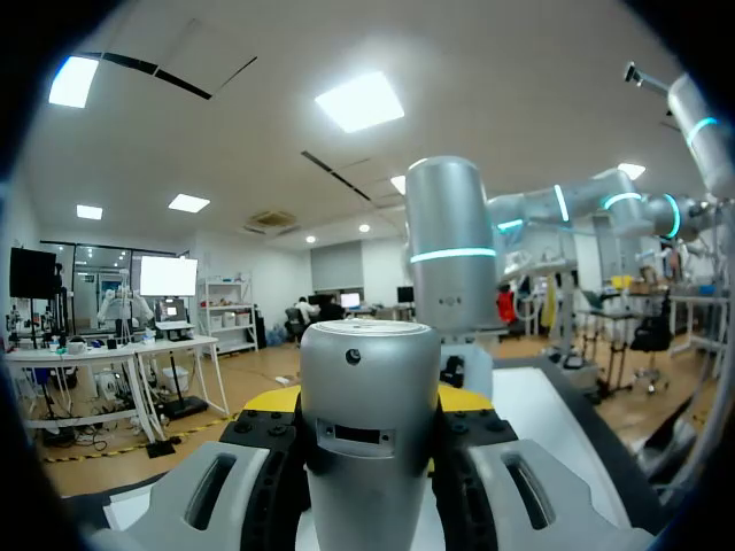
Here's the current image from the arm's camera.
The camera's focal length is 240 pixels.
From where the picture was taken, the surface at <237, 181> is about 265.6 cm away.
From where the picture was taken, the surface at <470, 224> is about 23.1 cm away.
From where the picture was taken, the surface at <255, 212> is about 375.7 cm away.
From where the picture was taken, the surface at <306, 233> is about 509.6 cm away.
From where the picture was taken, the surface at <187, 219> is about 336.6 cm away.
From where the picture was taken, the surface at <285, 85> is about 134.3 cm away.
